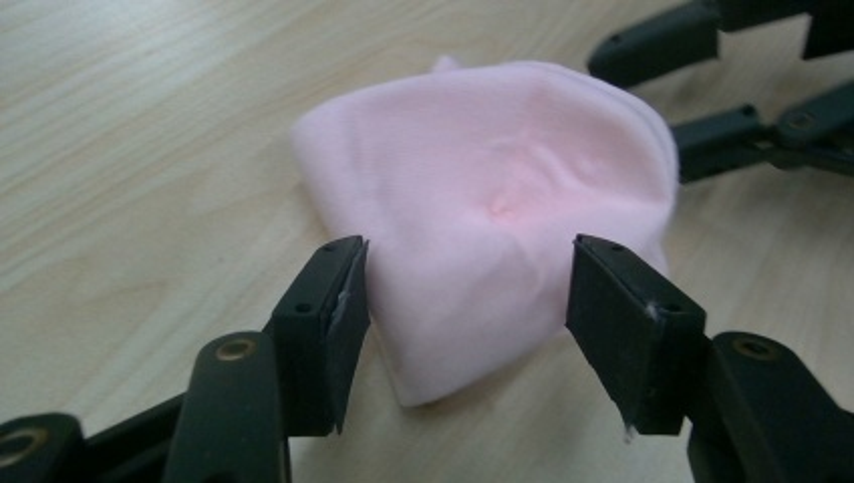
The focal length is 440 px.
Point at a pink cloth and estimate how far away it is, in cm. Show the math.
Pixel: (470, 164)
Endpoints: (372, 254), (666, 129)
Apparent size = √((666 - 372)² + (254 - 129)²) = 319 px
Real size ≈ 7.5 cm
Depth = focal length × real size / apparent size = 440 × 7.5 / 319 = 10.3 cm
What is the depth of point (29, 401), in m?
0.106
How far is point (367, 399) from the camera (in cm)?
11.6
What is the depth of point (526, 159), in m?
0.112
